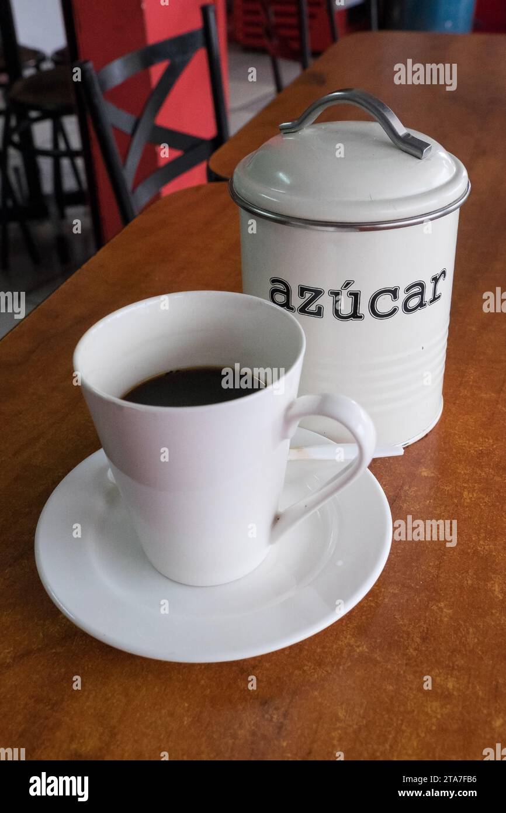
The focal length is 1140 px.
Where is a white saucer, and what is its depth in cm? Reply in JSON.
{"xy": [218, 612], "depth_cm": 46.2}
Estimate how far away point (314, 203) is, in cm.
48.7
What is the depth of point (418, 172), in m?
0.494
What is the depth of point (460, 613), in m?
0.482
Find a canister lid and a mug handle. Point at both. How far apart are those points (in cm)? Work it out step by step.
Canister lid: pixel (350, 169), depth ~ 49.1 cm
Mug handle: pixel (345, 475), depth ~ 46.6 cm
Gap in the image plane ~ 13.0 cm
Depth gap = 49.1 - 46.6 = 2.5 cm
Distance = sqrt(gap in the image plane**2 + depth gap**2) = sqrt(13.0**2 + 2.5**2) = 13.2 cm
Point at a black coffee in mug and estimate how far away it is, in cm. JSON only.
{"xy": [191, 388], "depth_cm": 51.2}
